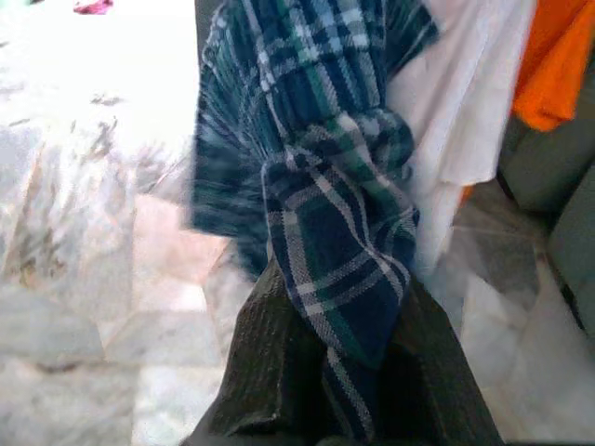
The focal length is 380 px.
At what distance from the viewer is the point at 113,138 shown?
1284mm

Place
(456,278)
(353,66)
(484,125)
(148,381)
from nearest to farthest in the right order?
1. (353,66)
2. (484,125)
3. (148,381)
4. (456,278)

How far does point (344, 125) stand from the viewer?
0.072 metres

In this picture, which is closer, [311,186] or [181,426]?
[311,186]

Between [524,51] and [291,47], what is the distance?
0.494 m

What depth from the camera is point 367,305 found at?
0.061m

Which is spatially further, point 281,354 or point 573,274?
point 573,274

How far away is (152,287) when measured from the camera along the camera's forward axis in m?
0.918

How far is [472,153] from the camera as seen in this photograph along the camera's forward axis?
0.543m

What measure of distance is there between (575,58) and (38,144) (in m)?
1.439

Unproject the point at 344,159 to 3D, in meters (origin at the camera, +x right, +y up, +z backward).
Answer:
(0.009, 0.011, -0.070)

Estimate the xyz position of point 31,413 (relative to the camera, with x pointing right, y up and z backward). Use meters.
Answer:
(-0.520, -0.376, -0.738)

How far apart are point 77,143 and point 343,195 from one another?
1432mm

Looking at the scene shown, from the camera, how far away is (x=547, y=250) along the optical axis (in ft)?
3.324

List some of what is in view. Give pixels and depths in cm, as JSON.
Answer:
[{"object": "blue plaid cloth", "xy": [316, 187], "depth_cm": 6.8}]

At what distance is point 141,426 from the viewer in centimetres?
72.7

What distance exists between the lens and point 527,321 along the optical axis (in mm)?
897
